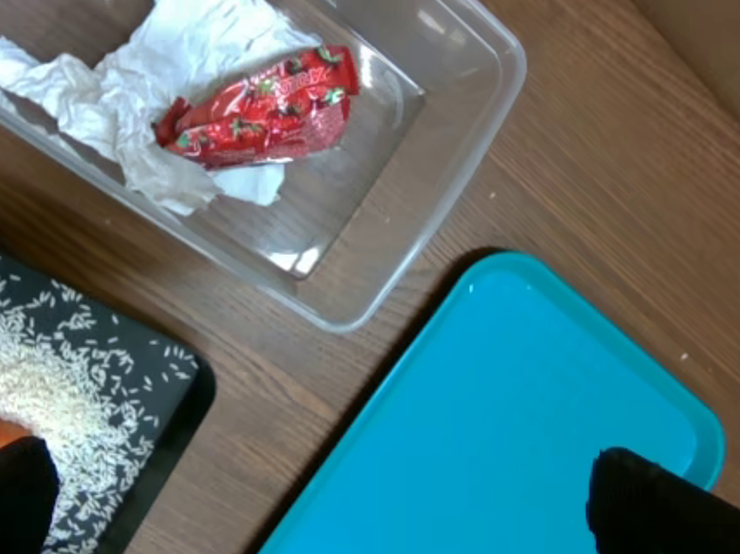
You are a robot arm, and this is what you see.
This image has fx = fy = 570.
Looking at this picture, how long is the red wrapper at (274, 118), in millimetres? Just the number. 112
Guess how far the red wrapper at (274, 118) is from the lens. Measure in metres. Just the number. 0.308
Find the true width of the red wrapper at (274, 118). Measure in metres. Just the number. 0.047
